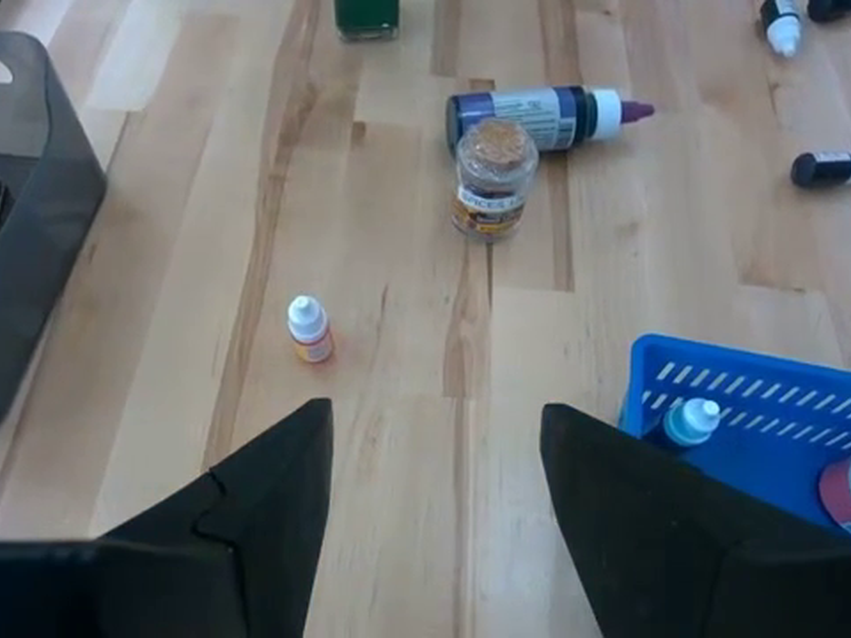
* **the small white bottle at (690, 422) along-axis offset from fingertips:** 4.0 in.
* **required lateral move for the small white bottle at (690, 422):** Right.
* **gripper tip distance to the spice jar:** 7.7 in.
